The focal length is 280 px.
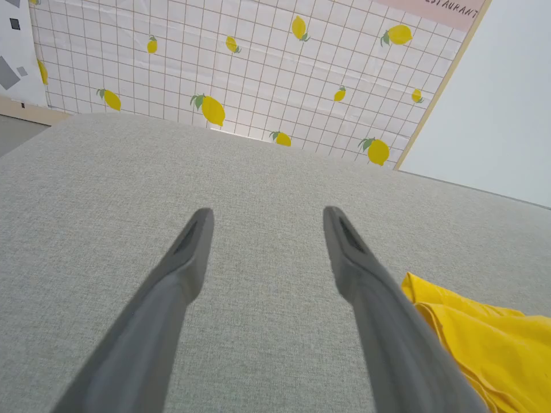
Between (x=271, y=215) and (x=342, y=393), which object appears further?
(x=271, y=215)

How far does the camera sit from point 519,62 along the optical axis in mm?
969

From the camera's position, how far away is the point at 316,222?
29.7 cm

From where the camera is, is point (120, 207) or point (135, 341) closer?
point (135, 341)

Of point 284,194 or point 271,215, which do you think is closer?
point 271,215

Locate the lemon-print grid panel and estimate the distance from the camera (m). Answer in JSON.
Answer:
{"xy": [247, 69], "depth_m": 0.826}

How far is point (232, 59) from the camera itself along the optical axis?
0.809 metres

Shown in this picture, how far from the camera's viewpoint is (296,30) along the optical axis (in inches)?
30.20

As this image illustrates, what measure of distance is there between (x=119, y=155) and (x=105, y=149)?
23 millimetres

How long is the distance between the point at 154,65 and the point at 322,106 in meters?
0.539

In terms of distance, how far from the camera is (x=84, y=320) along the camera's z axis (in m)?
0.173

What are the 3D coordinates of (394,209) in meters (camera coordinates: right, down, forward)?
(0.151, 0.003, 0.363)

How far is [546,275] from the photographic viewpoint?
336 millimetres

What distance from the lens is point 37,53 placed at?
2.555 ft

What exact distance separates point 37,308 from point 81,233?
2.65 inches

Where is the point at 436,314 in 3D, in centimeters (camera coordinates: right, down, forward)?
(11.7, 7.8, 21.0)

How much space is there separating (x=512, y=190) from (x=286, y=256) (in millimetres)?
1499

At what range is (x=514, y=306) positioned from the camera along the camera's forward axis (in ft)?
0.911
